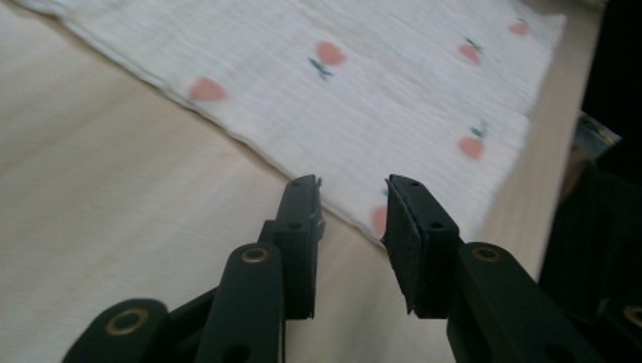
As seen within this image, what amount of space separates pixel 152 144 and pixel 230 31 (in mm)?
83

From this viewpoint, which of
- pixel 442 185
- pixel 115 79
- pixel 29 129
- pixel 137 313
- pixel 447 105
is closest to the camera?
pixel 137 313

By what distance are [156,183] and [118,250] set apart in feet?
0.094

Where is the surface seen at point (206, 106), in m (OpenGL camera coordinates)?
(-0.053, 0.035, -0.153)

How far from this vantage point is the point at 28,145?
0.120 meters

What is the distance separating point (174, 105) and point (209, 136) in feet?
0.072

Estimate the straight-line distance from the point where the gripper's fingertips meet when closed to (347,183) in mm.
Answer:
48

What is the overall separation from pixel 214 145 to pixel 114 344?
0.104m

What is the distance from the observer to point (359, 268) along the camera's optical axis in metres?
0.139

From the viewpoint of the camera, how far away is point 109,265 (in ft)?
0.359

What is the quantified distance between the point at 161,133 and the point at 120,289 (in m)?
0.064

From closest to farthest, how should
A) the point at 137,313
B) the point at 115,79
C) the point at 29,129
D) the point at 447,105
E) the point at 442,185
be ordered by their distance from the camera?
the point at 137,313 → the point at 29,129 → the point at 115,79 → the point at 442,185 → the point at 447,105

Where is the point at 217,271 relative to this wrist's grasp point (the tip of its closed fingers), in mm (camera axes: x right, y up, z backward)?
(-48, -26, -8)

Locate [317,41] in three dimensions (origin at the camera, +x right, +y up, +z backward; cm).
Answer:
(-0.2, 8.5, -19.9)

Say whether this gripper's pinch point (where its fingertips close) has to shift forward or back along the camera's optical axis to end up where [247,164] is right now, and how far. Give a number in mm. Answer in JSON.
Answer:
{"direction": "forward", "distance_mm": 33}

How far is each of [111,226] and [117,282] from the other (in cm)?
2.2

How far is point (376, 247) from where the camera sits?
0.491ft

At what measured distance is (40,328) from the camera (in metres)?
0.097

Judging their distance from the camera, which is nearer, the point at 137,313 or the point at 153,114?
the point at 137,313

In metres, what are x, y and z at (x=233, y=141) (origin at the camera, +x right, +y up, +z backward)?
(-0.040, 0.019, -0.150)

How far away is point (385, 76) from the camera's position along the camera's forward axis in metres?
0.204

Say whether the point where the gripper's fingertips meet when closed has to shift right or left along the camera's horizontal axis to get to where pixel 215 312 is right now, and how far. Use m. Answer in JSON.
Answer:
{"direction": "left", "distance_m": 0.027}

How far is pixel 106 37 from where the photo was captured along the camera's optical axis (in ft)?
0.496

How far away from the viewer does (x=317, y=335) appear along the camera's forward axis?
121 millimetres

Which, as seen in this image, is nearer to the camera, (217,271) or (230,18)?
(217,271)

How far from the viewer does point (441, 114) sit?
20.5 cm
